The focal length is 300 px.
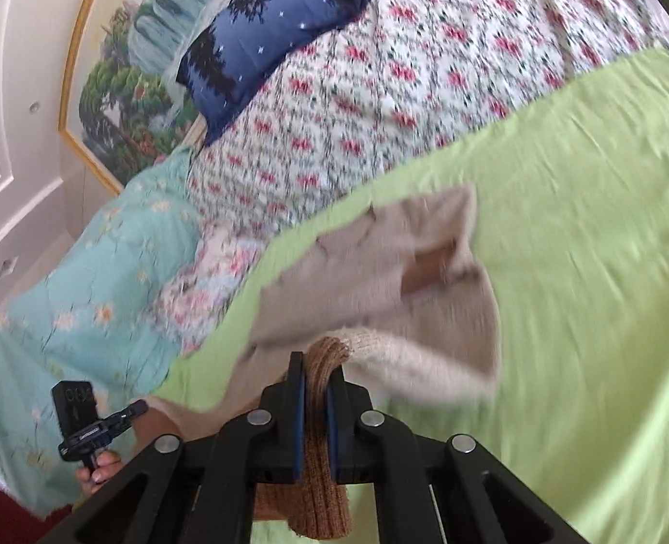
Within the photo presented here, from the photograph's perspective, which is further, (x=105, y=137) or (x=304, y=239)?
(x=105, y=137)

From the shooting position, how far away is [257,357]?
0.51 meters

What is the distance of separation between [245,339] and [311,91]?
1.923 ft

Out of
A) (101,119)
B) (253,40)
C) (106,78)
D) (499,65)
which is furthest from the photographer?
(101,119)

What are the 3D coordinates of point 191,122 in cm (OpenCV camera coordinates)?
(-65.9, -71.8, 116.2)

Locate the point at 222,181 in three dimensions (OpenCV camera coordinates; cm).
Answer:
(-35.4, -29.5, 88.3)

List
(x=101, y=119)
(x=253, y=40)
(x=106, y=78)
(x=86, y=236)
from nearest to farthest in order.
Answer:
(x=253, y=40)
(x=86, y=236)
(x=106, y=78)
(x=101, y=119)

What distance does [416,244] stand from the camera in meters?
0.43

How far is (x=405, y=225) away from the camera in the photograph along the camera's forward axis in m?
0.48

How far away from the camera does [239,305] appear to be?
78.8 centimetres

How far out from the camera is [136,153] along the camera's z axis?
132.3cm

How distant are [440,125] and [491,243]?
0.38m

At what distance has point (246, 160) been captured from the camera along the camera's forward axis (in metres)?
0.79

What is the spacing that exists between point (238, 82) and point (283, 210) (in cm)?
40.4

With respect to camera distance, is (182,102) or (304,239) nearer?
(304,239)

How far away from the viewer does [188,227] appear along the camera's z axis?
96.7 cm

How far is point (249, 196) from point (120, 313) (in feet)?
1.75

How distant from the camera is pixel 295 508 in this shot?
3.59 inches

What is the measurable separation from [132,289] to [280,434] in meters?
0.91

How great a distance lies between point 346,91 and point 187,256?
2.456 ft

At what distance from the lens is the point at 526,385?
0.579 ft

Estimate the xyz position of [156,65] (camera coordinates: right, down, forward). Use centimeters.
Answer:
(-81.1, -100.2, 97.2)

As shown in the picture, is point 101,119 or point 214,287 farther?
point 101,119
